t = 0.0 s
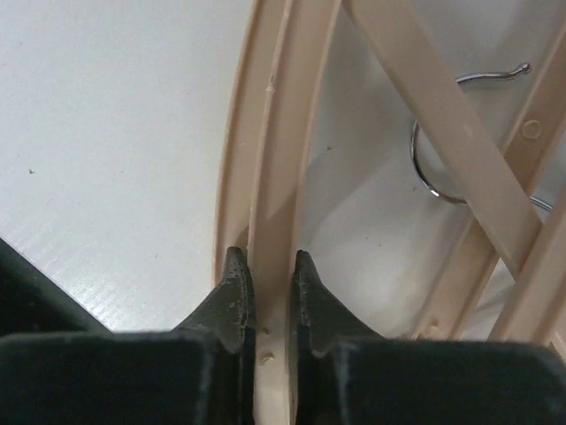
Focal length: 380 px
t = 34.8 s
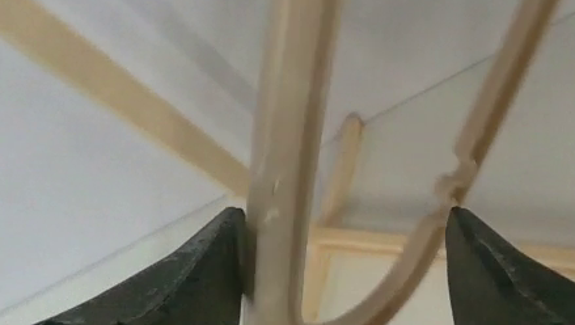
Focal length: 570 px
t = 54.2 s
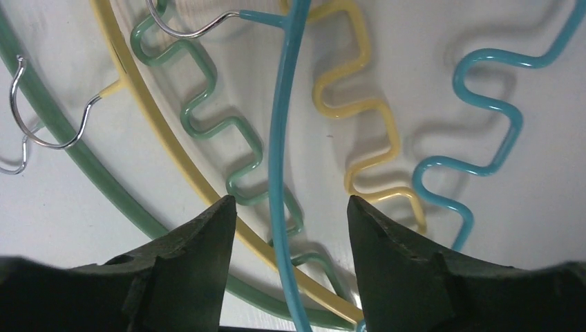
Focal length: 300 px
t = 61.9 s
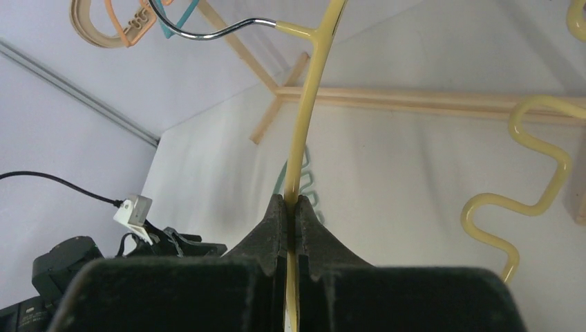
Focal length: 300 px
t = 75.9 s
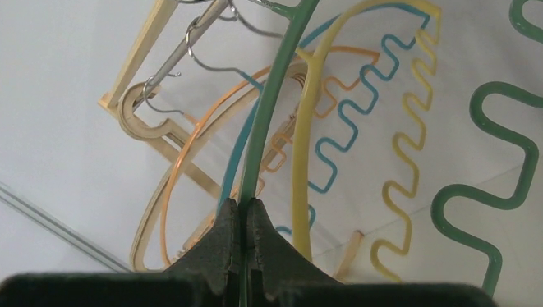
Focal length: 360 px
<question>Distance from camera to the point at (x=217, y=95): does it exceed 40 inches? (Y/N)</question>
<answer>N</answer>
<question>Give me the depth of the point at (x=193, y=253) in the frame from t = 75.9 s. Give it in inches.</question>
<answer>3.4 inches</answer>
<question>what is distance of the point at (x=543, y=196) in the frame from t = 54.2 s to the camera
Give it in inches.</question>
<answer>5.5 inches</answer>
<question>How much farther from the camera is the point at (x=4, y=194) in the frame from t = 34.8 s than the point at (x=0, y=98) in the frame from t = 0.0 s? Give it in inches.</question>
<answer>17.4 inches</answer>
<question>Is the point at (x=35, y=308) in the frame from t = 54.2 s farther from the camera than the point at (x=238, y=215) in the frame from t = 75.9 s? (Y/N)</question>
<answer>N</answer>
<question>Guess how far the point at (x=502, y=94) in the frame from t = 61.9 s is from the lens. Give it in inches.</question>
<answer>17.8 inches</answer>
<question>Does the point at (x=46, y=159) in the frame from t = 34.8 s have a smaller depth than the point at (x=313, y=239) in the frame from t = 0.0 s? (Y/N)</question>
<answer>N</answer>
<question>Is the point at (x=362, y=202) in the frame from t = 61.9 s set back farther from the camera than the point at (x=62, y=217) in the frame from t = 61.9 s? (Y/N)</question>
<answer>N</answer>
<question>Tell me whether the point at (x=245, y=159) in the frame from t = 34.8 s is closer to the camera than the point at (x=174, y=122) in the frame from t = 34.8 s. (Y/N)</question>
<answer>N</answer>
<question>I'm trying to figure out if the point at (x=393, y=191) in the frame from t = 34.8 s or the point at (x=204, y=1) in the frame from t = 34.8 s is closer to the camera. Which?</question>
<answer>the point at (x=204, y=1) in the frame from t = 34.8 s</answer>
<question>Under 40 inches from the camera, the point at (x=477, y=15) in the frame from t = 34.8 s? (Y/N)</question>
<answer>Y</answer>
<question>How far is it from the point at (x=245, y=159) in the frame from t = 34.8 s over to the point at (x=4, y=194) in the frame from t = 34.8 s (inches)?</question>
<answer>9.3 inches</answer>
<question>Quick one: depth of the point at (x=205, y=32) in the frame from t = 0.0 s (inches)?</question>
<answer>5.5 inches</answer>
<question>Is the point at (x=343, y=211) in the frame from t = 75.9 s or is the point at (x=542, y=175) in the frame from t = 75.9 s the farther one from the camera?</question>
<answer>the point at (x=343, y=211) in the frame from t = 75.9 s</answer>
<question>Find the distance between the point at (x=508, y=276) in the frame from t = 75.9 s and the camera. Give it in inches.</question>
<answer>21.3 inches</answer>
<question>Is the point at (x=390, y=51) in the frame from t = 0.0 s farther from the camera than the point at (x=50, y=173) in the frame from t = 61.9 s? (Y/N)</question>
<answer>N</answer>
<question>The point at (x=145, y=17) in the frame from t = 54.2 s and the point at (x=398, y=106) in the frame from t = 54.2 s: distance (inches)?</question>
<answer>5.6 inches</answer>
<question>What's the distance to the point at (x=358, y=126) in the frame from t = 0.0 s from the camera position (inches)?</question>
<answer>5.8 inches</answer>
